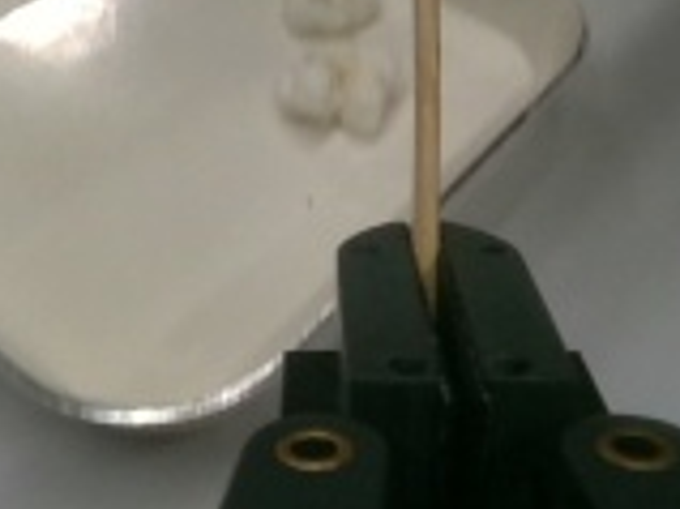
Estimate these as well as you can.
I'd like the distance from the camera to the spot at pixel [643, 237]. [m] ~0.191 metres
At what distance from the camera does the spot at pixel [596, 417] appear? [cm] ~7.5 centimetres
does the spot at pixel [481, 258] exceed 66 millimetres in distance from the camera Yes
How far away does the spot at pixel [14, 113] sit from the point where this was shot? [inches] ~7.9 inches
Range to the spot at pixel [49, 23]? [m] ~0.221 metres
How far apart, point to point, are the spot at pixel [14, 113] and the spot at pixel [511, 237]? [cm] ~11.0 centimetres
